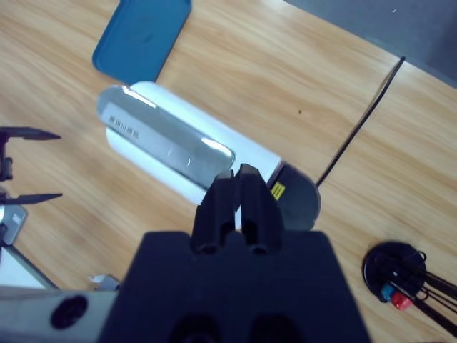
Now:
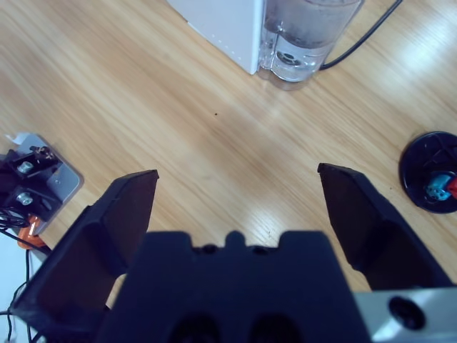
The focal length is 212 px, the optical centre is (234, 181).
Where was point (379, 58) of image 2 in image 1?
[336, 190]
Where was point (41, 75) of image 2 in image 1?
[103, 232]
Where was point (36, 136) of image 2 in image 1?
[109, 277]
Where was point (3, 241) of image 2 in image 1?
out of view
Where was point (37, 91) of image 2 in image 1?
[103, 243]
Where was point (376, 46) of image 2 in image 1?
[332, 181]
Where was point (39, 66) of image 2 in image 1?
[100, 226]
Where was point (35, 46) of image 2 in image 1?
[93, 210]
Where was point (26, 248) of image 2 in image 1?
out of view
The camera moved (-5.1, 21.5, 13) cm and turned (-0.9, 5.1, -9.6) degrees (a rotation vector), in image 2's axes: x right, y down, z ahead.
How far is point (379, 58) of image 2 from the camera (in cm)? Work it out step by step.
In image 1: (336, 190)
Lens distortion: small
Without the rotation = (336, 190) rotated by (0.9, -5.1, 9.6) degrees = (311, 201)
Disparity in y = 201 - 58 = 143 px
Pixels from centre = 201 - 181 = 20 px
Depth = (focal length × move down - pixels from centre × move ahead) / disparity = (212 × 21.5 - 20 × 13) / 143 = (4558 - 260) / 143 = 4298 / 143 = 30.1 cm
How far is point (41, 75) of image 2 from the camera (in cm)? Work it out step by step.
In image 1: (103, 232)
Lens distortion: too large to triangulate
Estimated depth ≈ 31.6 cm
